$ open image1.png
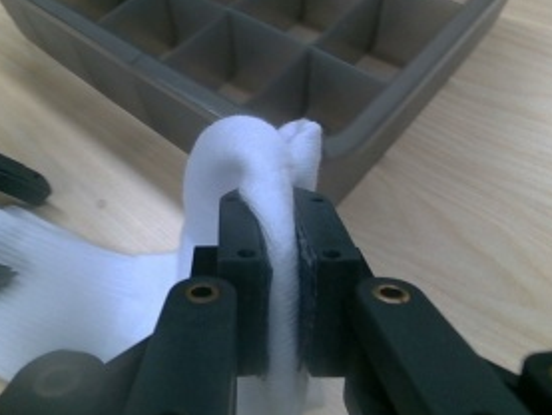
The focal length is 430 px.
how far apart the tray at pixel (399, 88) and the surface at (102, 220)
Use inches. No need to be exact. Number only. 7
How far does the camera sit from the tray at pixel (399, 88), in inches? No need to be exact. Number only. 7
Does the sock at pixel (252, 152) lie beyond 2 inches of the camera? Yes.
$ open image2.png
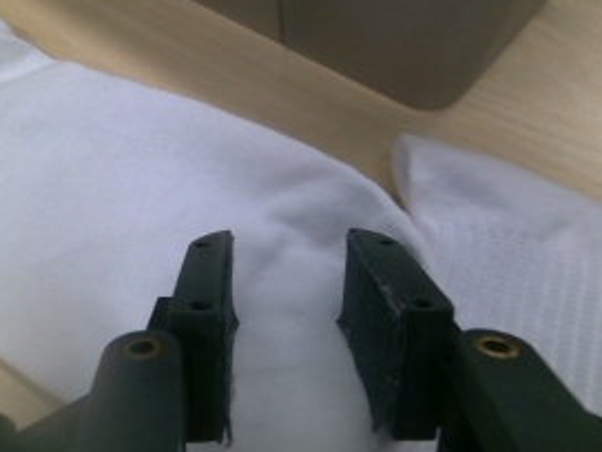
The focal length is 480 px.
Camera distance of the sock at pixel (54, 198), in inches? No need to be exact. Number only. 5
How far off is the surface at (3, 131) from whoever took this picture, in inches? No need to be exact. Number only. 5
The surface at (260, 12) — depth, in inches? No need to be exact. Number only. 6
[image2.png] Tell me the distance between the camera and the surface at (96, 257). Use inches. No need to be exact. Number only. 5
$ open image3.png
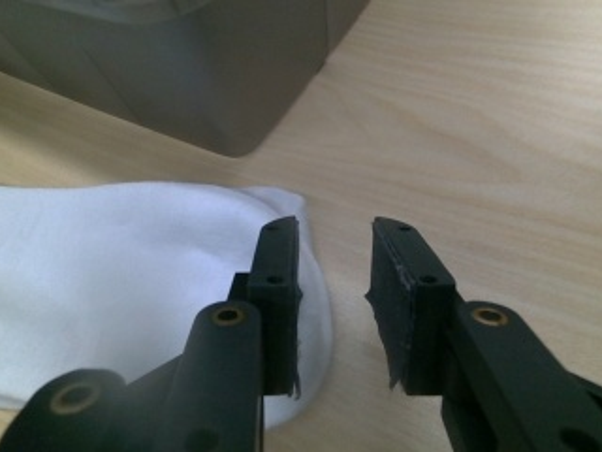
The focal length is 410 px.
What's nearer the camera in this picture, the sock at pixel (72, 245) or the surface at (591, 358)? surface at (591, 358)
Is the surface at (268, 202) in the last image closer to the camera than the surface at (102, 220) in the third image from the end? Yes.
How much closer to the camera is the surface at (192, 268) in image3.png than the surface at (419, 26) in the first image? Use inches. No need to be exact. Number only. 6
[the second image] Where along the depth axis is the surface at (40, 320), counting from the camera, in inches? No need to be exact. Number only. 4
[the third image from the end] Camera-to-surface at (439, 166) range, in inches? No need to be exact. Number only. 10
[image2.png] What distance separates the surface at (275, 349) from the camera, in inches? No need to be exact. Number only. 4
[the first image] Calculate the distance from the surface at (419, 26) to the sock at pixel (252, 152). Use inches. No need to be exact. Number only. 8
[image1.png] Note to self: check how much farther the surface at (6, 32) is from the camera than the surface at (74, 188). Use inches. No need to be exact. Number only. 3
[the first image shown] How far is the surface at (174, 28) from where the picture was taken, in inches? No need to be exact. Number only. 12
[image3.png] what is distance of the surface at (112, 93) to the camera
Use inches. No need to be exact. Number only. 7
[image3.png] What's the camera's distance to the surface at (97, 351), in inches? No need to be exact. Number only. 5
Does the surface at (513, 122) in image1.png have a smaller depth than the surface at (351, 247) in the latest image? No.
